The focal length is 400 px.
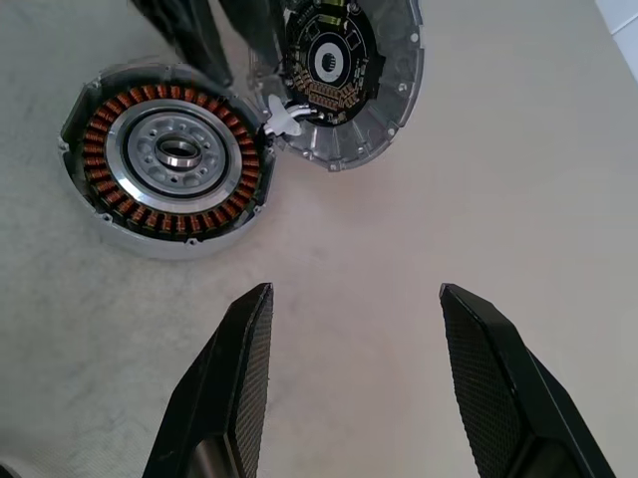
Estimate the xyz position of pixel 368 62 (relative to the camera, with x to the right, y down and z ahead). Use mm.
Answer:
(22, -74, 166)

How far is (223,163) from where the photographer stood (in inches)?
7.44

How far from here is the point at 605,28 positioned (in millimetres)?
547

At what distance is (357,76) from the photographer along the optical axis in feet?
0.562

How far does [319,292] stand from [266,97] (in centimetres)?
10.3

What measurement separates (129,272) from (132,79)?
0.296ft

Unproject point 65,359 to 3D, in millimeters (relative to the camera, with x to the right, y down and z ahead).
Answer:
(-98, 48, 152)

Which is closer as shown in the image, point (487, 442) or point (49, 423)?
point (487, 442)

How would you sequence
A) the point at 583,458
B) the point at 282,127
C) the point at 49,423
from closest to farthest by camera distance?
the point at 583,458 → the point at 49,423 → the point at 282,127

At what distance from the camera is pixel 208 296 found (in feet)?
0.601

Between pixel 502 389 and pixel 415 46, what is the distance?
12.7cm

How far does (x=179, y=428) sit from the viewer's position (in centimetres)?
6.5

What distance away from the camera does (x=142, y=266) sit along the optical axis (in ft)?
0.575

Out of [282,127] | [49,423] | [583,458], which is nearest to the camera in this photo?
[583,458]

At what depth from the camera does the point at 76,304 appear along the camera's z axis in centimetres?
16.0

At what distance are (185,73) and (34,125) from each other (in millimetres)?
73

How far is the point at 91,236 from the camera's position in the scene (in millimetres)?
170

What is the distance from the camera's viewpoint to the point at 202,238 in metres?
0.176

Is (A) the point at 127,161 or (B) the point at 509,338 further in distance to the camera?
(A) the point at 127,161

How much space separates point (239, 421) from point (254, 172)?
14.7 cm

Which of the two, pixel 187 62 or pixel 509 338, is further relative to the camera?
pixel 187 62

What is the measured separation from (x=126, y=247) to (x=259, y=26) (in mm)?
109

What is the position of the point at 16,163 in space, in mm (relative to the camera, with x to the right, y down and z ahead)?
(-131, -32, 170)
